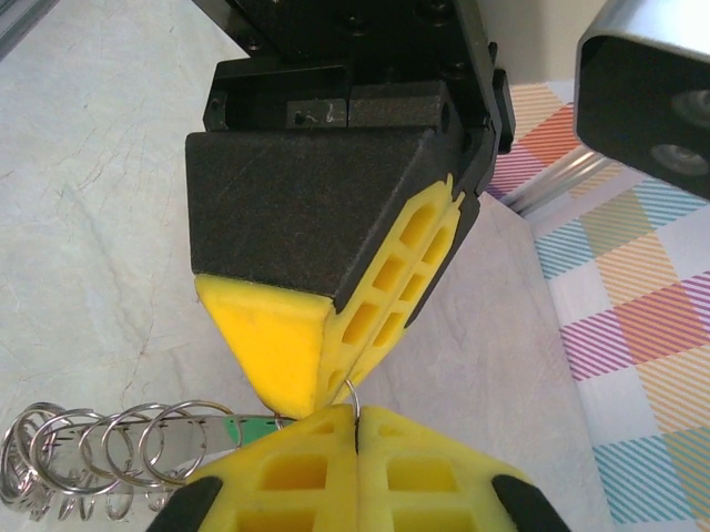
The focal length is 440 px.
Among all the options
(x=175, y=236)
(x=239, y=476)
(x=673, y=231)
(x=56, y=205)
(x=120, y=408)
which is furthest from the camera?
(x=673, y=231)

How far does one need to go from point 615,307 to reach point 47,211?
0.67 meters

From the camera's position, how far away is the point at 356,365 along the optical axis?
0.10 metres

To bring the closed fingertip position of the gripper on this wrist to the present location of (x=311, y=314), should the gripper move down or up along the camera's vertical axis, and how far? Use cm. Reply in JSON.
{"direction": "up", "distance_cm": 2.7}

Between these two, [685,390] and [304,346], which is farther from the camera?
[685,390]

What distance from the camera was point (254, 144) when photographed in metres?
0.09

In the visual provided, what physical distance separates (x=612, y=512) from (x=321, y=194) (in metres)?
0.62

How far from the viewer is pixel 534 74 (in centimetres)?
11.0

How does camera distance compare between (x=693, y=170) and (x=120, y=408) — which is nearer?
(x=693, y=170)

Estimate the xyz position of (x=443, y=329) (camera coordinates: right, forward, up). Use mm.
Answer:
(101, 474, -68)

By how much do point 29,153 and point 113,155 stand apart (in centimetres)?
5.2

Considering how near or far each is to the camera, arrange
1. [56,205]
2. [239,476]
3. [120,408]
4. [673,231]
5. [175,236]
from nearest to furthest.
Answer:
[239,476] < [120,408] < [56,205] < [175,236] < [673,231]

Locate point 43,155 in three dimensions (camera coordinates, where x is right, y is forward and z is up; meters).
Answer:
(-0.205, 0.289, 0.075)

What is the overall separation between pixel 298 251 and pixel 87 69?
36.3 cm

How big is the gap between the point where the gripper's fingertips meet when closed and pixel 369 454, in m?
0.02

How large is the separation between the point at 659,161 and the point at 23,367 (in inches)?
11.25

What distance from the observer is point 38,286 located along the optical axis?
251 millimetres

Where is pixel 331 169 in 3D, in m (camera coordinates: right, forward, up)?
(-0.004, 0.082, 0.018)

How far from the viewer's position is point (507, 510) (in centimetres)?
5.5

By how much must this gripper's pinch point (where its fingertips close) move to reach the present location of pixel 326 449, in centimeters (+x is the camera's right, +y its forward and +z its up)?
(-0.5, -2.1, 0.5)

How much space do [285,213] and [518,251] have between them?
67.5cm

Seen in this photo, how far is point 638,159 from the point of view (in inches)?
3.66

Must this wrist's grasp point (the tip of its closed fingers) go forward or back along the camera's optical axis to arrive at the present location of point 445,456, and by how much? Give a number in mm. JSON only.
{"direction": "back", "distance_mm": 23}

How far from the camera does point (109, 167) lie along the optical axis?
31.5 cm

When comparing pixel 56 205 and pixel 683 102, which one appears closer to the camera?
pixel 683 102

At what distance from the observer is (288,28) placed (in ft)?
0.27

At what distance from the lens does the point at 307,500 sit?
0.192ft
